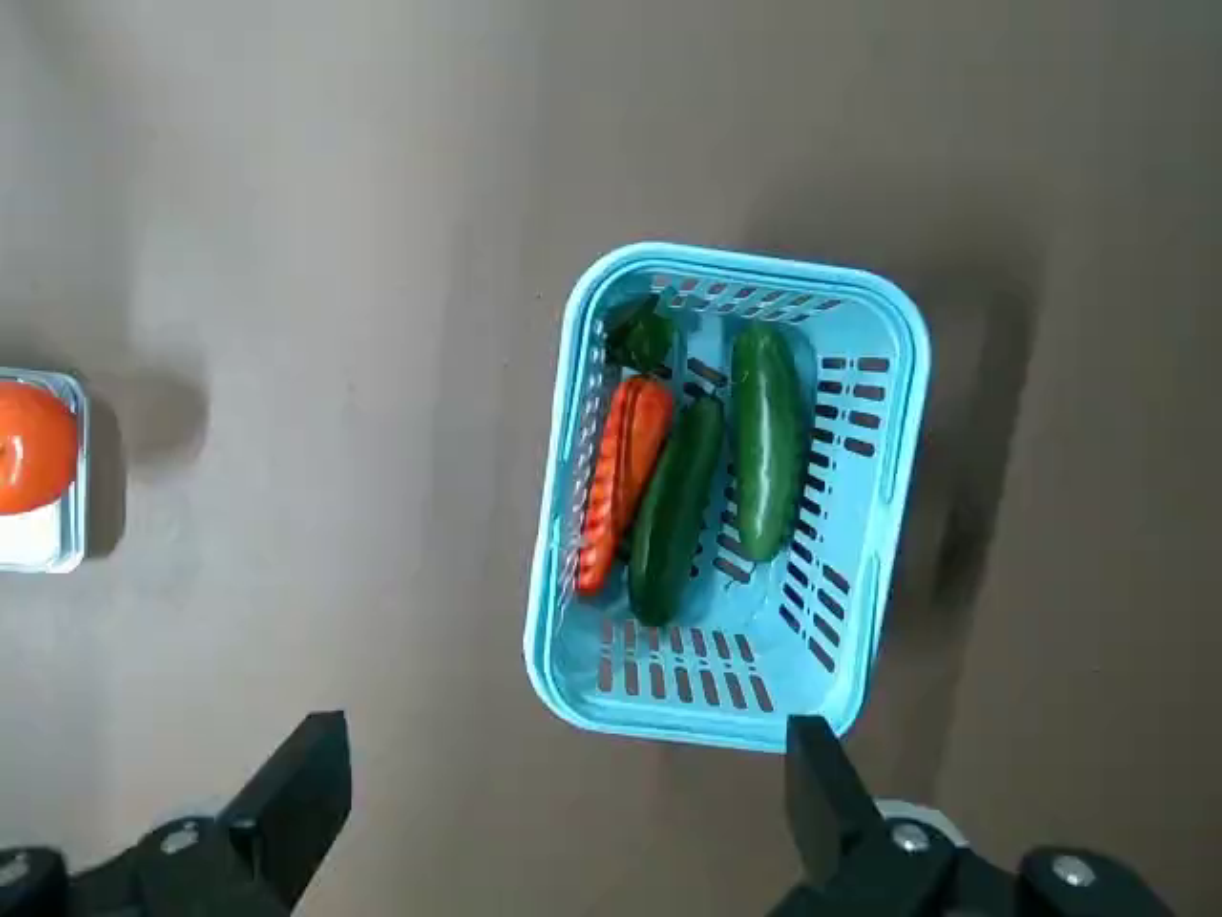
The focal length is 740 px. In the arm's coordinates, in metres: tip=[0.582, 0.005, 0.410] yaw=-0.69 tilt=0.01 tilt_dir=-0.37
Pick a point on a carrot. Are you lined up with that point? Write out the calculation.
Carrot: pixel (638, 419)
Going straight down, the gripper lands at: (600, 479)
Gap right in the picture ≈ 0.027 m
Gap up in the picture ≈ 0.043 m
Picture right, in the arm's axes = (cos(yaw), sin(yaw)) = (cos(-0.69), sin(-0.69)) = (0.771, -0.637)
Picture up, in the arm's axes = (-sin(yaw), cos(yaw)) = (0.637, 0.771)
Move = gap right · picture right + gap up · picture up = 0.027 · (0.771, -0.637) + 0.043 · (0.637, 0.771) = (0.048, 0.016) m
Goal = tip + move = (0.582, 0.005) + (0.048, 0.016) = (0.630, 0.021) m
Length of the move = √(0.048² + 0.016²) = 0.051 m
Lined up (within 0.02 m)? 0.051 ≥ 0.02, so no
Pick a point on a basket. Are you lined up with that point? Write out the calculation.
Basket: pixel (770, 640)
Going straight down, the gripper lands at: (600, 479)
Gap right in the picture ≈ 0.122 m
Gap up in the picture ≈ -0.117 m
Picture right, in the arm's axes = (cos(yaw), sin(yaw)) = (cos(-0.69), sin(-0.69)) = (0.771, -0.637)
Picture up, in the arm's axes = (-sin(yaw), cos(yaw)) = (0.637, 0.771)
Move = gap right · picture right + gap up · picture up = 0.122 · (0.771, -0.637) + (-0.117) · (0.637, 0.771) = (0.020, -0.168) m
Goal = tip + move = (0.582, 0.005) + (0.020, -0.168) = (0.602, -0.163) m
Length of the move = √(0.020² + (-0.168)²) = 0.169 m
Lined up (within 0.02 m)? 0.169 ≥ 0.02, so no
